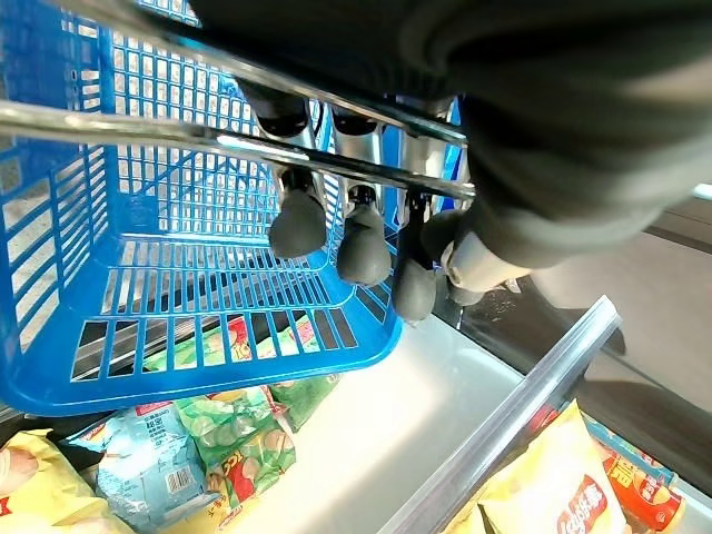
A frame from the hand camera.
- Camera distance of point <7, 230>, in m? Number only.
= 0.173
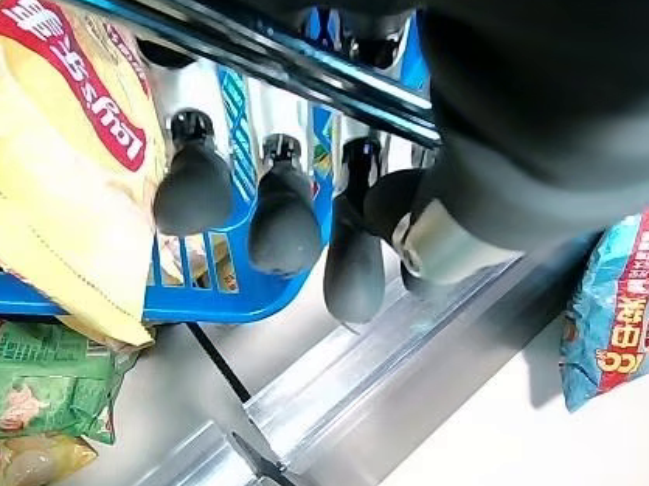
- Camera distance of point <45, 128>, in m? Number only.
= 0.179
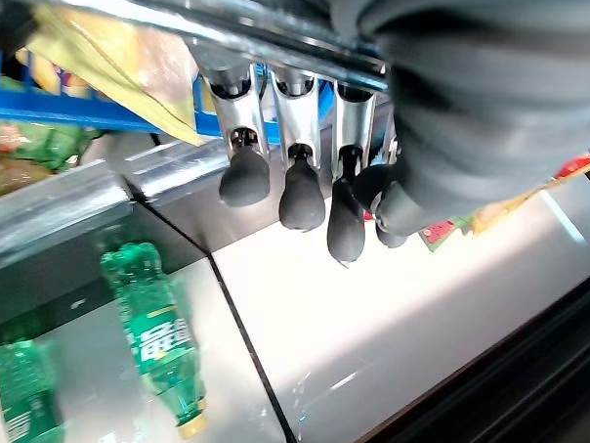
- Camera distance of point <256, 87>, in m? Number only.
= 0.117
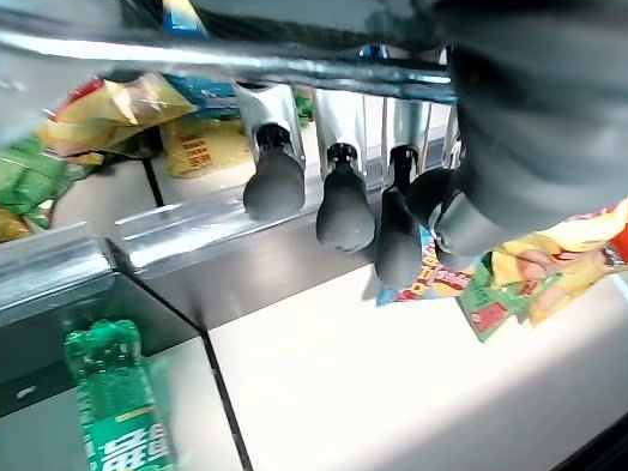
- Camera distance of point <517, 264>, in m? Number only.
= 0.490
